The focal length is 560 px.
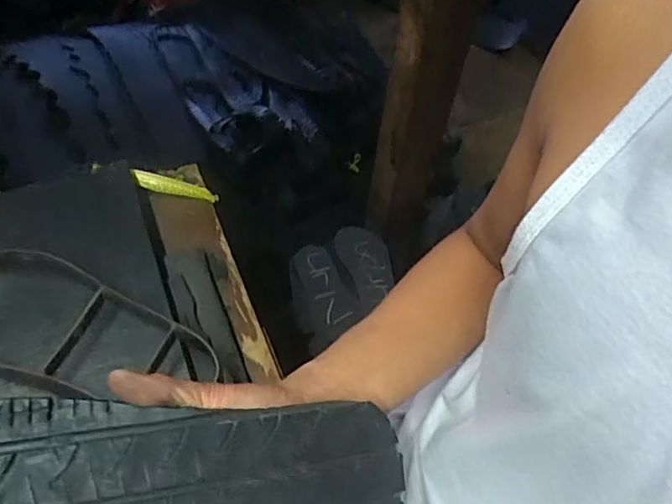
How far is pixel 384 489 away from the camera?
0.346 m

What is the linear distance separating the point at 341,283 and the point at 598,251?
891 millimetres

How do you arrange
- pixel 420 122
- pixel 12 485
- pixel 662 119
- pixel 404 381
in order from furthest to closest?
pixel 420 122 → pixel 404 381 → pixel 12 485 → pixel 662 119

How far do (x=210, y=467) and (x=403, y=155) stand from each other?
0.902 metres

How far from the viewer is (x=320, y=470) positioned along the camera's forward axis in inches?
13.05

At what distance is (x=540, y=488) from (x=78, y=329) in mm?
401

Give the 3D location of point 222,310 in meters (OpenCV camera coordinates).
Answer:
(-0.121, 0.063, 0.595)

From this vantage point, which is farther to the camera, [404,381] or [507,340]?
[404,381]

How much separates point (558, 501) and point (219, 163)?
4.386 ft

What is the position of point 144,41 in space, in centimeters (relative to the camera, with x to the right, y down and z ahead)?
(-61.8, -67.8, 179.2)

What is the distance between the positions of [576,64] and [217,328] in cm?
42.0

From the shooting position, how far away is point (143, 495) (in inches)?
11.43

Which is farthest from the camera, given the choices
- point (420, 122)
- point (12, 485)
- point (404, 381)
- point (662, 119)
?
point (420, 122)

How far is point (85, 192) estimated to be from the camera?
24.02 inches

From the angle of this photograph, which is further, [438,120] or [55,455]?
[438,120]

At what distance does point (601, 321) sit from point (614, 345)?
10 millimetres

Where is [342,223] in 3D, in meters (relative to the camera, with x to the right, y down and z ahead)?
(0.020, -0.092, 1.820)

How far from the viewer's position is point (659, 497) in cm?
22.3

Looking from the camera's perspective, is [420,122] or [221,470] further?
[420,122]

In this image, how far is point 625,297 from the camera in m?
0.217

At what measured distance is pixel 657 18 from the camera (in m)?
0.224

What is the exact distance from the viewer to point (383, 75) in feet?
5.787

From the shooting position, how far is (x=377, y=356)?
1.303ft
